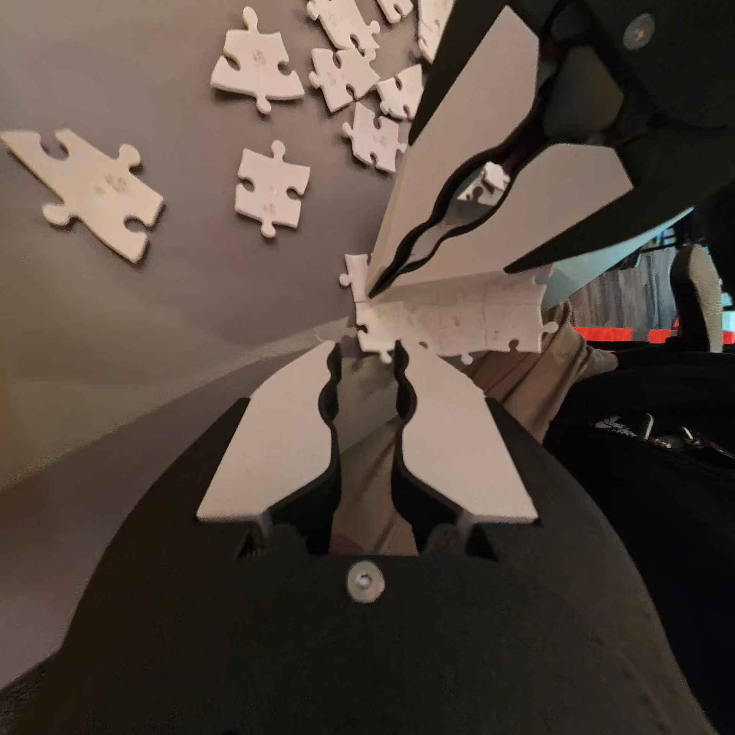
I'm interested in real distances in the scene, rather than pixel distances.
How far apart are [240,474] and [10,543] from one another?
0.266 ft

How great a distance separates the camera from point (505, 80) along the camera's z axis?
92mm

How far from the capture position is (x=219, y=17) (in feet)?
0.390

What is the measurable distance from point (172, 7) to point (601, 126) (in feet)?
0.509

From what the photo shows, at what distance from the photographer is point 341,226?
0.501ft

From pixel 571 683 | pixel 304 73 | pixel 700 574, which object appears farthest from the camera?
pixel 700 574

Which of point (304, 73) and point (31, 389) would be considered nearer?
point (31, 389)

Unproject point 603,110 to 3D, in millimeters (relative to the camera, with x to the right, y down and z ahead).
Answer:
(77, -84, 101)

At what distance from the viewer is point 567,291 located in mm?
303

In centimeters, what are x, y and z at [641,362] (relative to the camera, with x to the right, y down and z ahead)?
(27.4, -0.5, 30.8)

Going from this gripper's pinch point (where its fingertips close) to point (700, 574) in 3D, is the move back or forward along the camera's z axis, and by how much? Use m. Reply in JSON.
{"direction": "forward", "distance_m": 0.024}

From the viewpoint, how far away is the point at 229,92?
0.121 meters

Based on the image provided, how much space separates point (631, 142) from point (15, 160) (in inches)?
6.90

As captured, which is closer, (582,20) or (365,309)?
(582,20)

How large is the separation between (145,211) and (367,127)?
11.5 centimetres

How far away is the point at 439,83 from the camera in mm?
99

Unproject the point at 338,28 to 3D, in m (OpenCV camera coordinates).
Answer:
(-0.014, -0.161, 0.147)

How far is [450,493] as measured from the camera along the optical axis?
66 millimetres

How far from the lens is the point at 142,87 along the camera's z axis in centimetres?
10.5

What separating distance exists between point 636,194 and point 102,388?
17.5cm

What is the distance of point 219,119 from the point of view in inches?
4.71

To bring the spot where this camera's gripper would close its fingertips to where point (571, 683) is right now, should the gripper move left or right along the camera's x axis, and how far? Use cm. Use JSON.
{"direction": "right", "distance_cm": 2.6}

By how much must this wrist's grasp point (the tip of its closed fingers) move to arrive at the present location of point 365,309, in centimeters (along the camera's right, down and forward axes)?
(-0.2, -2.0, 1.6)

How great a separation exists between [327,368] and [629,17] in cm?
11.9

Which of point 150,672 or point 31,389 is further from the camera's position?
point 31,389

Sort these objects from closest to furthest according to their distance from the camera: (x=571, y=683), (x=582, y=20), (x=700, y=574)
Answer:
(x=571, y=683) < (x=582, y=20) < (x=700, y=574)

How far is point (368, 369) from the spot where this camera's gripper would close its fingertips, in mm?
24
